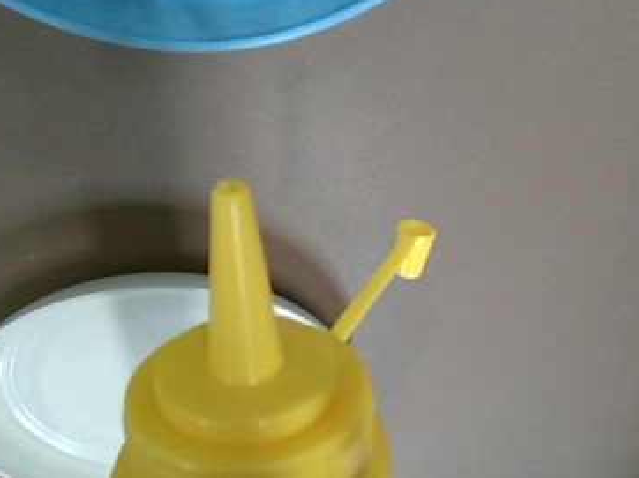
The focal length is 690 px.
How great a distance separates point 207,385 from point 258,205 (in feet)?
0.626

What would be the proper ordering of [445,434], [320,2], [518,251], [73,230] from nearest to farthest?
[320,2] < [73,230] < [518,251] < [445,434]

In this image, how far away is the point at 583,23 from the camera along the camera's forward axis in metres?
0.247

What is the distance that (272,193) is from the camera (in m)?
0.279

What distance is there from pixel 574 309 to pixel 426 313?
0.080m

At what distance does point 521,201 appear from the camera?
300 mm

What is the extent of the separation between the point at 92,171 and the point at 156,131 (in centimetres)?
3.1

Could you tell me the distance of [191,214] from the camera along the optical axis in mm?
281

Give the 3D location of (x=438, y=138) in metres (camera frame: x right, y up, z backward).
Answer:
(0.047, 0.039, -0.272)

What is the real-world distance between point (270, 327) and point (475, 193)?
0.699 ft

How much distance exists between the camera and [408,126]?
26.7 cm

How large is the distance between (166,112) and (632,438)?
385 millimetres

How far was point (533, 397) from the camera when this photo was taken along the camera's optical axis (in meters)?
0.406

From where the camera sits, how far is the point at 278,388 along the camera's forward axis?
3.69 inches

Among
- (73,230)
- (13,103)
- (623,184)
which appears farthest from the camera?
(623,184)

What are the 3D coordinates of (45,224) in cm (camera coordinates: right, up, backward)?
(-11.0, 0.5, -27.5)

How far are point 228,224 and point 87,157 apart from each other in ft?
0.610

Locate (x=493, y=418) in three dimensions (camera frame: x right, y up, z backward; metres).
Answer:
(0.109, -0.112, -0.418)

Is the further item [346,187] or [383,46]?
[346,187]

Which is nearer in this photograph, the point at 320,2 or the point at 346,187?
the point at 320,2

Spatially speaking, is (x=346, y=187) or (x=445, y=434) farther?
(x=445, y=434)

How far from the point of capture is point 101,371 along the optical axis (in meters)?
0.331

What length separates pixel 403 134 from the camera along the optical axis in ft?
0.882
